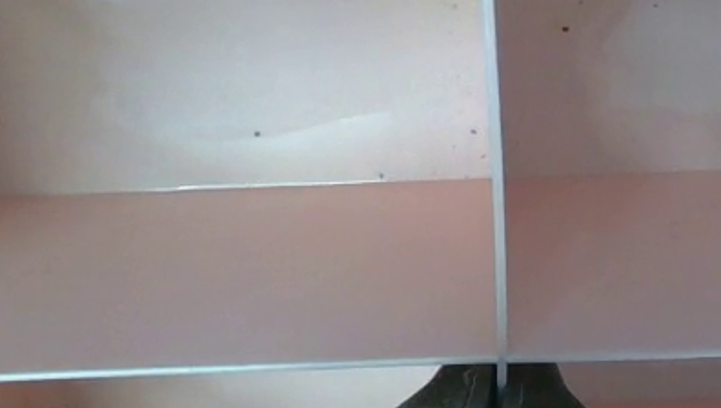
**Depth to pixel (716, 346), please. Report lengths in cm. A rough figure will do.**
10 centimetres from the camera.

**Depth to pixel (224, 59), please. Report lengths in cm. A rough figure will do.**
Roughly 16 centimetres.

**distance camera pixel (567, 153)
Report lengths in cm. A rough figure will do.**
It's 16 centimetres away.

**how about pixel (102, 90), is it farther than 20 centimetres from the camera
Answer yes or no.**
No.

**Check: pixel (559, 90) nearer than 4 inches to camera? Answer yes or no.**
No.

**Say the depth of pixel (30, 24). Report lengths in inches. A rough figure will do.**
Its depth is about 7 inches.

